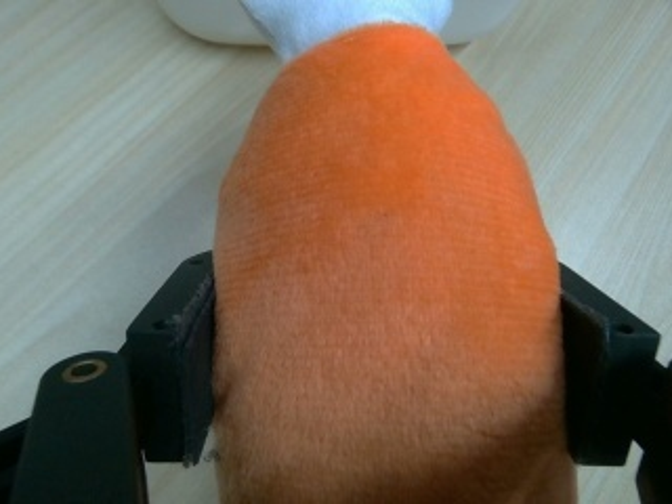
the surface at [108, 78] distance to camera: 20.1 cm
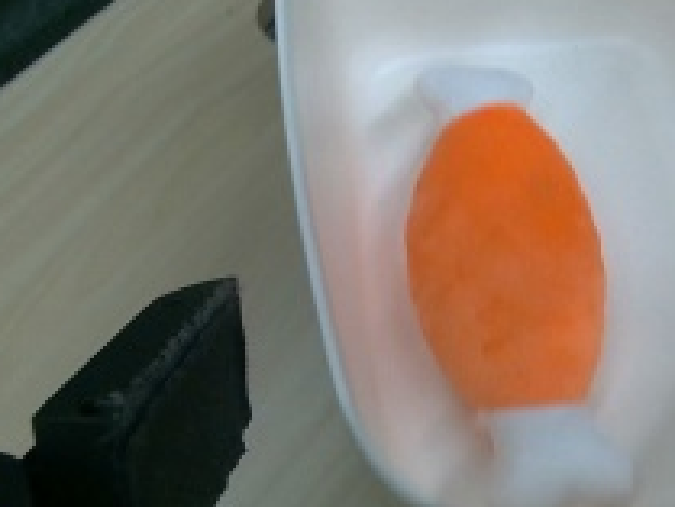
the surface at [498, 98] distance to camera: 29.7 cm
